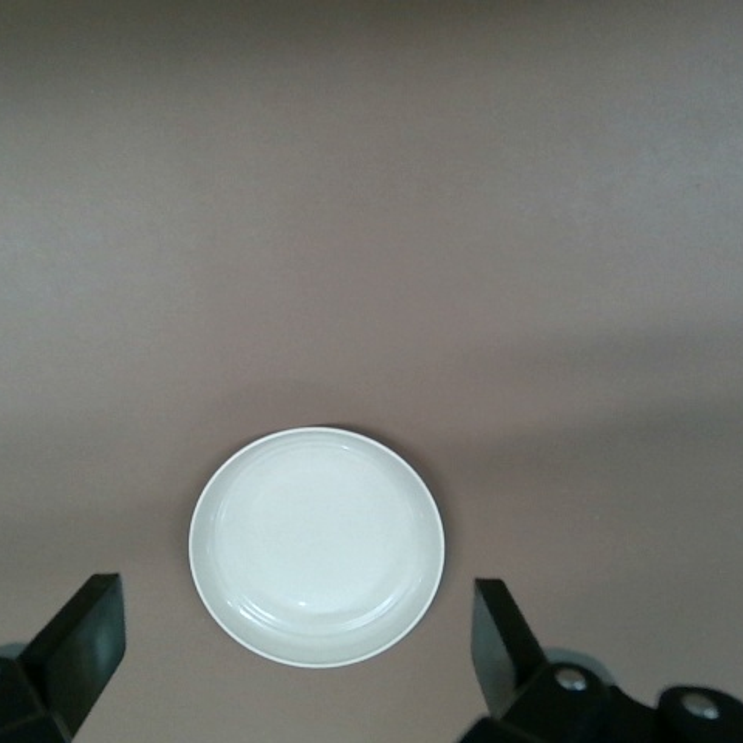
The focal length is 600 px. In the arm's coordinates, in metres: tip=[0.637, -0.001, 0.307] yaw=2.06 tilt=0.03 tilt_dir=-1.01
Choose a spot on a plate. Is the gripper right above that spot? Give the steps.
Plate: at (316, 545)
Going straight down, the gripper lands at: (337, 404)
Gap right in the picture ≈ -0.019 m
Gap up in the picture ≈ -0.114 m
Picture right, in the arm's axes = (cos(yaw), sin(yaw)) = (cos(2.06), sin(2.06)) = (-0.470, 0.883)
Picture up, in the arm's axes = (-sin(yaw), cos(yaw)) = (-0.883, -0.470)
Move = gap right × picture right + gap up × picture up = -0.019 × (-0.470, 0.883) + (-0.114) × (-0.883, -0.470) = (0.110, 0.037) m
Target = tip + move = (0.637, -0.001) + (0.110, 0.037) = (0.747, 0.036) m
Distance to move = √(0.110² + 0.037²) = 0.116 m
Lined up (within 0.02 m)? 0.116 ≥ 0.02, so no
